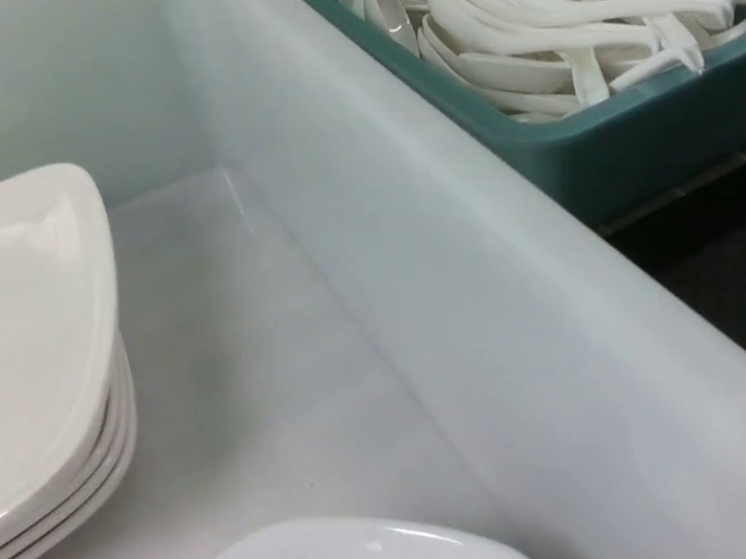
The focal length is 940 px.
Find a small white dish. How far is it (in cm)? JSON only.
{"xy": [329, 549], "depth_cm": 30.2}
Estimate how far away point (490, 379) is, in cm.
32.0
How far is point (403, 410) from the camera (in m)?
0.408
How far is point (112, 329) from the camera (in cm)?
40.4
